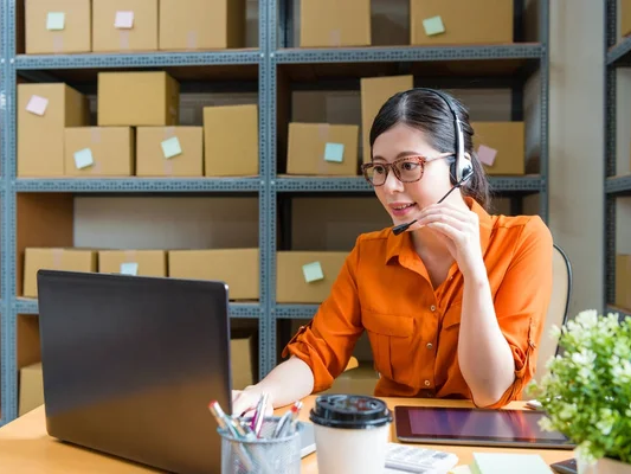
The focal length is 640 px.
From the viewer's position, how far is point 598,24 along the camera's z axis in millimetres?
2483

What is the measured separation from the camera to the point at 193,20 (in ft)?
7.64

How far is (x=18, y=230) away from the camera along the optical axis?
245 cm

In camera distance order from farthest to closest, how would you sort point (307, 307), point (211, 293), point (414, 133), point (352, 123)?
point (352, 123)
point (307, 307)
point (414, 133)
point (211, 293)

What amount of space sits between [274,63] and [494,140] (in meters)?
0.84

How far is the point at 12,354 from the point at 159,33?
1352 millimetres

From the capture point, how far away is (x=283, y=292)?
230 centimetres

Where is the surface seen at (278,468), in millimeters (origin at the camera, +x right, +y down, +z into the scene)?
(-36, 227, 625)

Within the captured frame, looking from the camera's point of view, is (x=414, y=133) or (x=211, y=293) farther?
(x=414, y=133)

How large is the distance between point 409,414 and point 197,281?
1.64ft

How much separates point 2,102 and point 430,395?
199 centimetres

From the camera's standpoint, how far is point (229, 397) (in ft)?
2.35

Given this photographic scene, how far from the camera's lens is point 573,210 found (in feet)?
8.15

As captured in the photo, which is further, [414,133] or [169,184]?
[169,184]

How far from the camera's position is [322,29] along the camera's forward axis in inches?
89.8

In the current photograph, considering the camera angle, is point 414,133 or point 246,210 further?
point 246,210

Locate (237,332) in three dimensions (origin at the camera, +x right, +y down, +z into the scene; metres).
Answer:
(-0.31, 0.37, 2.49)

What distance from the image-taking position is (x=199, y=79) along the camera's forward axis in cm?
271

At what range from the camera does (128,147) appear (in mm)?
2355

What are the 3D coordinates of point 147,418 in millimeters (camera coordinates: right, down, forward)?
(-214, 231, 805)

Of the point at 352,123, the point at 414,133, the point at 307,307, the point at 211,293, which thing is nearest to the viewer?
the point at 211,293

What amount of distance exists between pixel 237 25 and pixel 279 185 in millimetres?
698

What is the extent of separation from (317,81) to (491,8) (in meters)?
0.78
